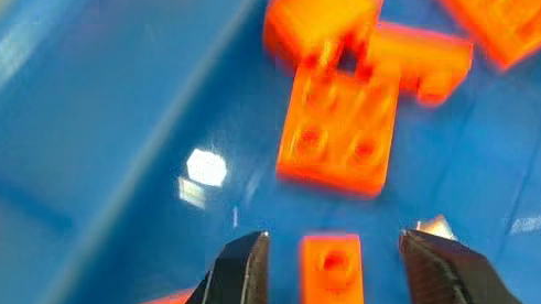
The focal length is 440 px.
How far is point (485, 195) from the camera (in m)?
0.141
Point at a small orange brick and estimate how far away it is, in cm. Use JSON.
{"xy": [333, 299], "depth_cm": 11.6}
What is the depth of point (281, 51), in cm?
13.8
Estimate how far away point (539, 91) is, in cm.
15.4
